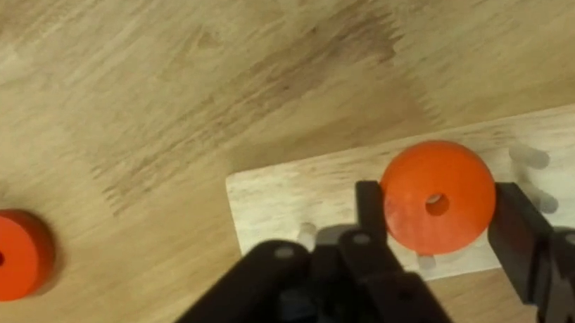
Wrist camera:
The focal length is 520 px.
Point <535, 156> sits 6.9 inches from the camera.
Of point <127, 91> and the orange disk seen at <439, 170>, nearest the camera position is the orange disk seen at <439, 170>.
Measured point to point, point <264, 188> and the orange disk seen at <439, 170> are 2.9 inches apart.
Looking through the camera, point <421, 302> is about 3.7 inches away.
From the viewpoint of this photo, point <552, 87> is 7.2 inches away.
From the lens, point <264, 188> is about 7.9 inches away.
